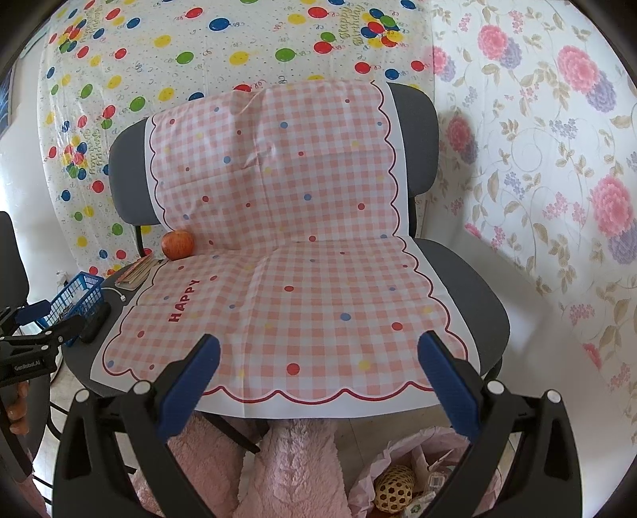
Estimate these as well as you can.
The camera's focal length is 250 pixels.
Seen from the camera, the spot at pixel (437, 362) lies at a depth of 85 mm.
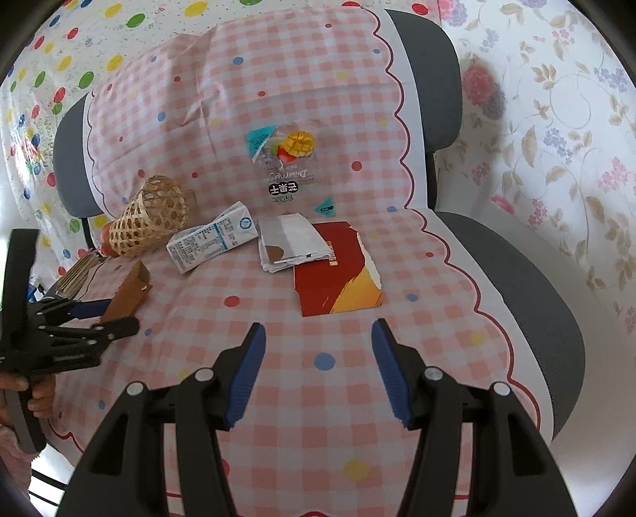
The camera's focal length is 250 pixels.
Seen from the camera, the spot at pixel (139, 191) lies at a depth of 242 mm.
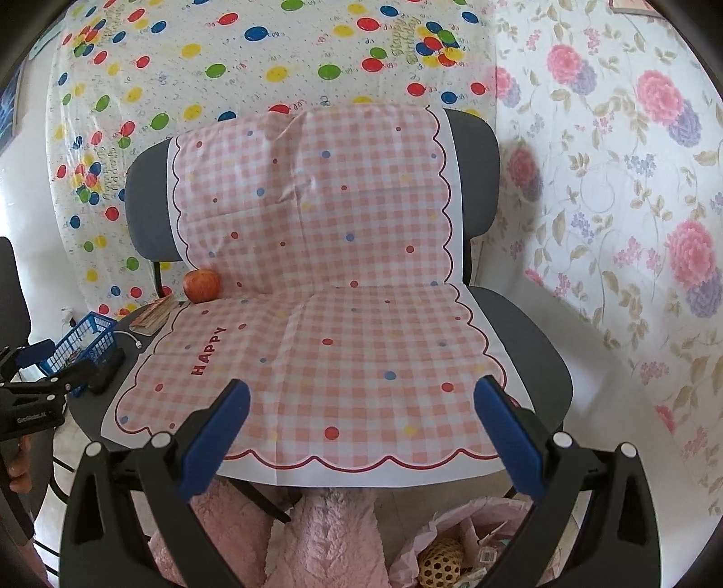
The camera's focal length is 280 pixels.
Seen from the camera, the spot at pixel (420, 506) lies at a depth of 533 mm.
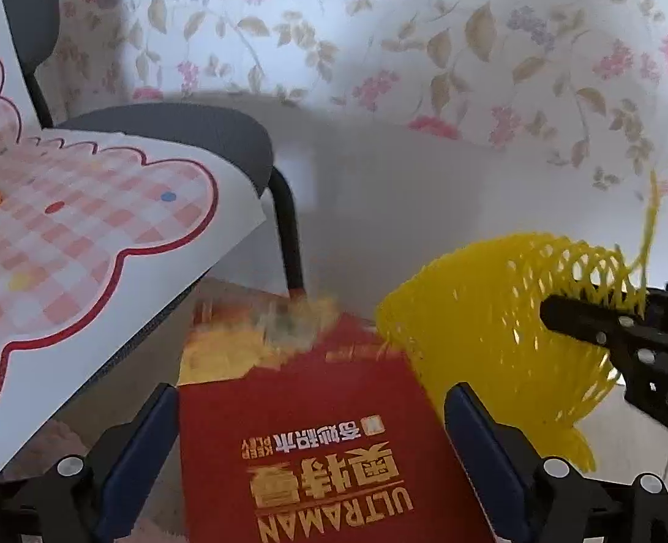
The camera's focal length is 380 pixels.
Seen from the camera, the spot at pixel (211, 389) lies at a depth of 114 mm.
